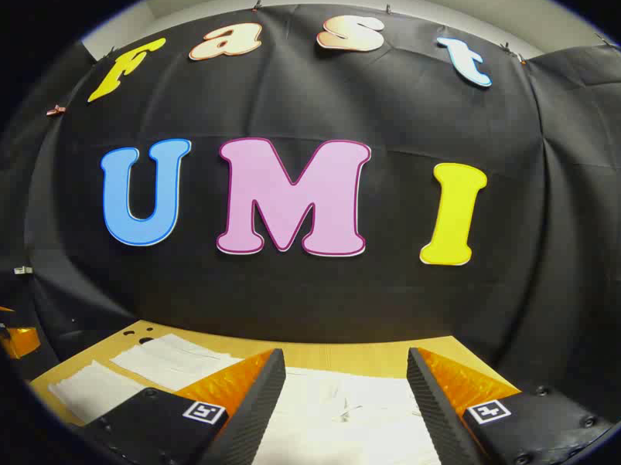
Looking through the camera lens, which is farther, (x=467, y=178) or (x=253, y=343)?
(x=253, y=343)

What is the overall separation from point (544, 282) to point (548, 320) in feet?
0.45

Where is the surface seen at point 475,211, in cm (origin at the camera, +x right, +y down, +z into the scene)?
(40.7, -6.6, 51.8)

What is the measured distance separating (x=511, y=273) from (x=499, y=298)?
9.0 centimetres

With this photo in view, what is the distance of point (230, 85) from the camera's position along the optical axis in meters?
0.48

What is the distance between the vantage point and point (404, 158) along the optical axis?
0.50m

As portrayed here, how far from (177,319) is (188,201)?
378 mm

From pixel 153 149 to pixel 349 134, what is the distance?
1.580ft

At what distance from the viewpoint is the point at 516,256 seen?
523 mm

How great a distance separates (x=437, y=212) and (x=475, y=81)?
1.590 feet

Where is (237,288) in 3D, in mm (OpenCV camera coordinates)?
(-177, 147, 557)

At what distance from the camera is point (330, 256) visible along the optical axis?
534 millimetres

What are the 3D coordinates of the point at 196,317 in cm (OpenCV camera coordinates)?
(-31.9, 25.6, 59.2)

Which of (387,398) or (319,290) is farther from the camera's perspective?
(319,290)

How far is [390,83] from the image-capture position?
0.48 m

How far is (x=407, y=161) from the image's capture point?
0.51 metres

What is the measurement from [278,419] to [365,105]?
0.73m

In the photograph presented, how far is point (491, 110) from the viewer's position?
47.6 centimetres

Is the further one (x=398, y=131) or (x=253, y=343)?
(x=253, y=343)

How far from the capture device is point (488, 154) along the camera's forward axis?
0.50 meters

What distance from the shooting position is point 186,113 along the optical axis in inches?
19.07
